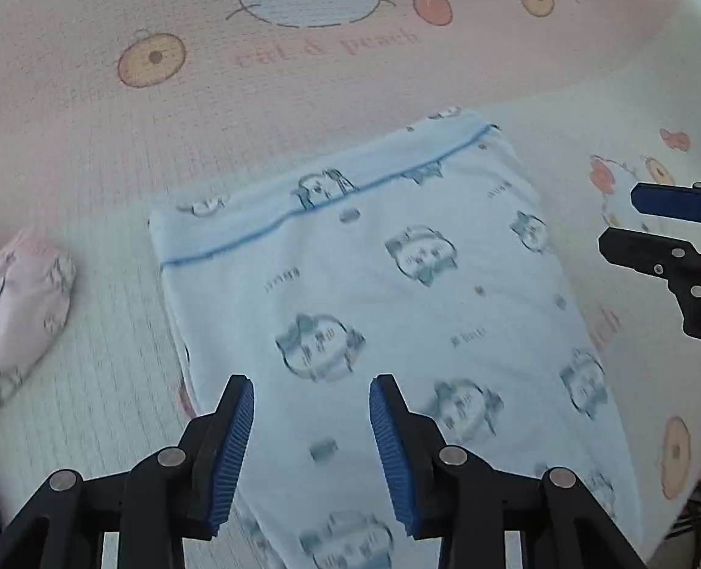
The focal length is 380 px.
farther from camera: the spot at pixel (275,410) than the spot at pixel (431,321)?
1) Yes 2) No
2
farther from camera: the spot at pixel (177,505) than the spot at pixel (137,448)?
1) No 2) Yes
1
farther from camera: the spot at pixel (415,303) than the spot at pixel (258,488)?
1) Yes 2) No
1
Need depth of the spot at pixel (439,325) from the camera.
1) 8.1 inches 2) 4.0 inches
1
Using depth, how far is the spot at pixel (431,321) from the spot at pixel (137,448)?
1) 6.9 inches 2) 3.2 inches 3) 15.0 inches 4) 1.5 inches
1
